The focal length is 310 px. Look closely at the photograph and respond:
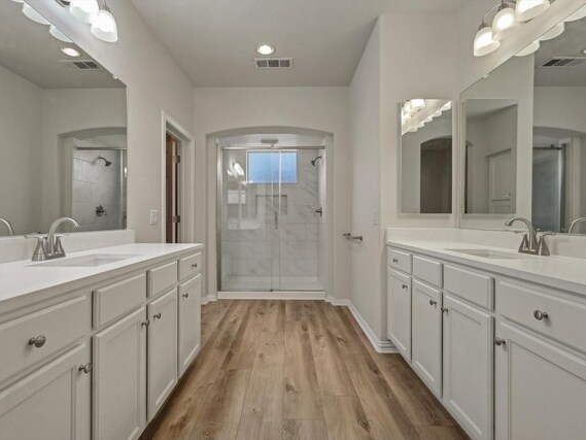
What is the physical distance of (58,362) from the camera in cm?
85

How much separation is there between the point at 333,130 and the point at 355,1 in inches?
61.5

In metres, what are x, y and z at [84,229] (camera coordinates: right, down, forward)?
(-1.22, 0.05, 1.75)

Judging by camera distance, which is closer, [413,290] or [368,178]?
[413,290]

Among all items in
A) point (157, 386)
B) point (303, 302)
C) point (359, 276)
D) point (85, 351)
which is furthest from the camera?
point (303, 302)

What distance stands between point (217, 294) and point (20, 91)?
3.10 m

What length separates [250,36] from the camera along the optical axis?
110 inches

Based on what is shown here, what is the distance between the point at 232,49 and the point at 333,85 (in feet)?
4.36

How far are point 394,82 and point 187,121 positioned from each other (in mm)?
2274

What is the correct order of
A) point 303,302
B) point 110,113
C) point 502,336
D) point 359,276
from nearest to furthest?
point 502,336
point 110,113
point 359,276
point 303,302

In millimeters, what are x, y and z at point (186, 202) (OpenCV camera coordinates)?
(-1272, -210, 3642)

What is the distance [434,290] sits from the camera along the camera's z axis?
1.75 metres

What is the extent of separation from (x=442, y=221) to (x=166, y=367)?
7.28 ft

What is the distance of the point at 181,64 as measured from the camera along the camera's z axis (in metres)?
3.23

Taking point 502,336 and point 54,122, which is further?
point 54,122

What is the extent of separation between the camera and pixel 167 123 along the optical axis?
297 centimetres

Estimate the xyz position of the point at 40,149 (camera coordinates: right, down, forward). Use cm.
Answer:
(-122, -34, 144)

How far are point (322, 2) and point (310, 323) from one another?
9.20 feet

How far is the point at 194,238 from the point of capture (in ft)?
12.2

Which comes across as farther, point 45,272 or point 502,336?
point 502,336

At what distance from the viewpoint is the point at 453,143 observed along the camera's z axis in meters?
2.53

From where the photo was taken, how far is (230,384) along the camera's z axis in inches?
75.9

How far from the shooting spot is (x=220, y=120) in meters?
3.78
